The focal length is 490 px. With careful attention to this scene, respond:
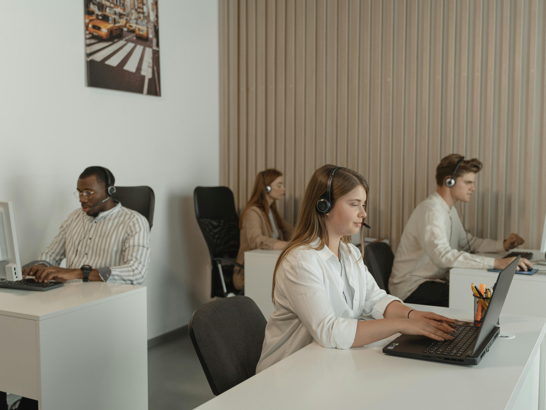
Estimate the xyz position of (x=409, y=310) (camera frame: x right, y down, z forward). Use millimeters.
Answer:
(467, 361, 1673)

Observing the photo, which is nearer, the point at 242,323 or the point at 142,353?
the point at 242,323

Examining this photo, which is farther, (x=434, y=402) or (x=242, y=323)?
(x=242, y=323)

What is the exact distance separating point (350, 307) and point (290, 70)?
2625mm

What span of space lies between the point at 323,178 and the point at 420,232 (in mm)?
1390

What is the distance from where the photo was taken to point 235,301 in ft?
5.47

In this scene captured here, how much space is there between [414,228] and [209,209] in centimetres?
148

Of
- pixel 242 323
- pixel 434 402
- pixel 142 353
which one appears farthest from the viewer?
pixel 142 353

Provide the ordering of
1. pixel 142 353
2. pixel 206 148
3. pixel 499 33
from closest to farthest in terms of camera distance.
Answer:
pixel 142 353, pixel 499 33, pixel 206 148

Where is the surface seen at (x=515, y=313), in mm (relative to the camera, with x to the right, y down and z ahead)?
(1211, 538, 2440)

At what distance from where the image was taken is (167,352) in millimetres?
3440

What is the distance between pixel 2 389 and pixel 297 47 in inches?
119

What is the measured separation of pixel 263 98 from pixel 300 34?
58 cm

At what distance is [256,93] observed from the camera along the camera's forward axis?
13.4 ft

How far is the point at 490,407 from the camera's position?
1037 mm

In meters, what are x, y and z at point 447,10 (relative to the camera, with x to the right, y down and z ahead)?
(1.18, -1.32, 3.31)

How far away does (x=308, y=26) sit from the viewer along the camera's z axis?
3.79m

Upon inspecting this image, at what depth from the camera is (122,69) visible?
3.27 meters

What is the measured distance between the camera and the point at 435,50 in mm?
3342

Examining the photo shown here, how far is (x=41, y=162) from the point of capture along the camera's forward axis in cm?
284

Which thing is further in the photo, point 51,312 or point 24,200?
point 24,200

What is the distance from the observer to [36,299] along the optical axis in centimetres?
197

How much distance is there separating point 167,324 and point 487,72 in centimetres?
286
